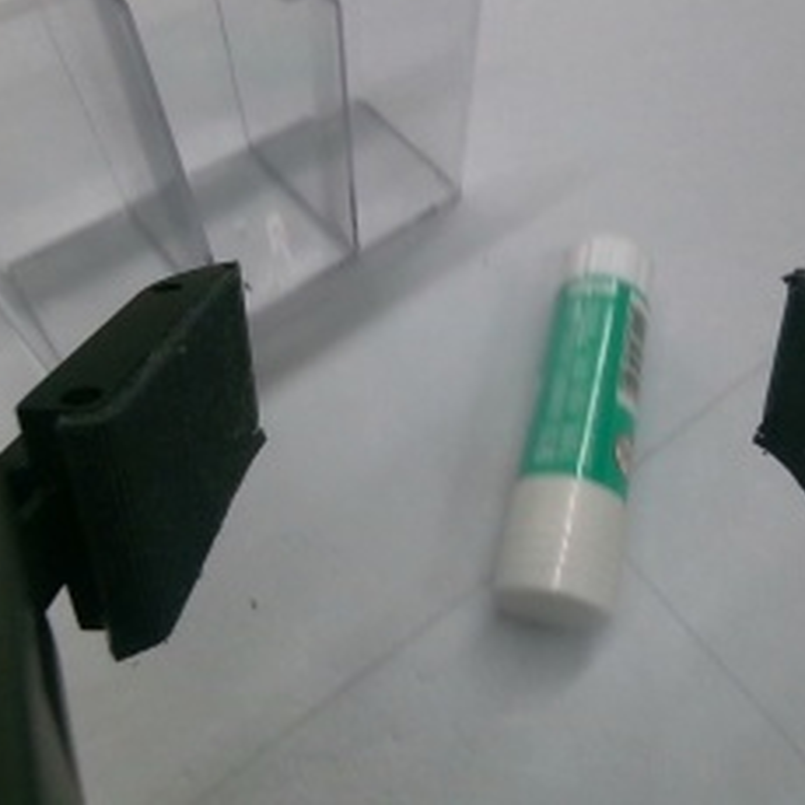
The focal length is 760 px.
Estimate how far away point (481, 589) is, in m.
0.173
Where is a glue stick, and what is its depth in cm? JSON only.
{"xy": [561, 551], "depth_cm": 15.3}
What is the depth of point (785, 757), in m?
0.158
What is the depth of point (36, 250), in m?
0.147
